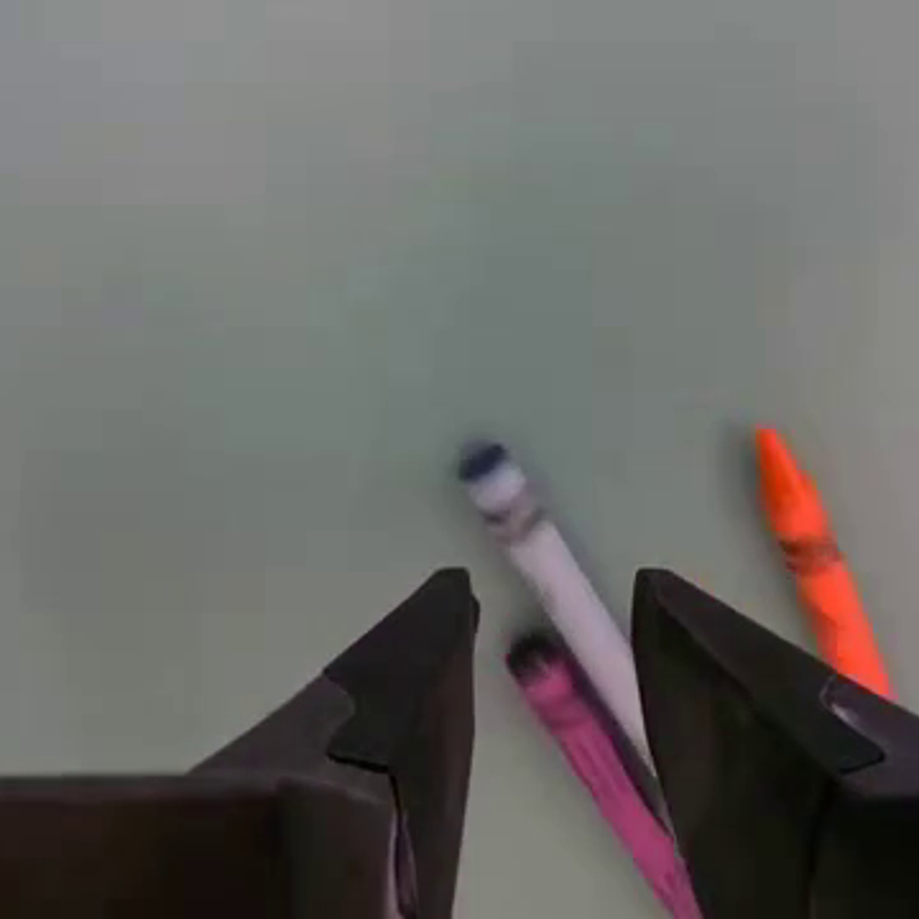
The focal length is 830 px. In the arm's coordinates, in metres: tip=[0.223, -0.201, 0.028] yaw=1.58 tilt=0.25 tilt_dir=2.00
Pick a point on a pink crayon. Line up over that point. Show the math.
Pink crayon: pixel (598, 767)
Going straight down, the gripper lands at: (550, 606)
Offset right in the image ≈ 0.008 m
Offset up in the image ≈ -0.027 m
Image right, in the arm's axes = (cos(yaw), sin(yaw)) = (cos(1.58), sin(1.58)) = (-0.009, 1.000)
Image up, in the arm's axes = (-sin(yaw), cos(yaw)) = (-1.000, -0.009)
Move = offset right × image right + offset up × image up = 0.008 × (-0.009, 1.000) + (-0.027) × (-1.000, -0.009) = (0.027, 0.008) m
Goal = tip + move = (0.223, -0.201) + (0.027, 0.008) = (0.250, -0.193) m
Distance to move = √(0.027² + 0.008²) = 0.028 m
Lined up before moving (within 0.02 m)? 0.028 ≥ 0.02, so no
